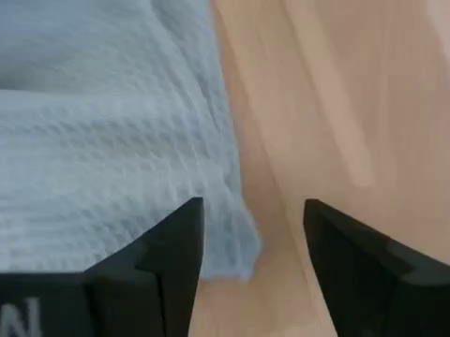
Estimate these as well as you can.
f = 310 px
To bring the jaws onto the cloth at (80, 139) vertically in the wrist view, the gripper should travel 1.9cm up.
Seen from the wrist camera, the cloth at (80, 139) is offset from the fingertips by 7.9cm to the left.
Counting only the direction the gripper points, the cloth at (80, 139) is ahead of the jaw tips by 4.3cm.
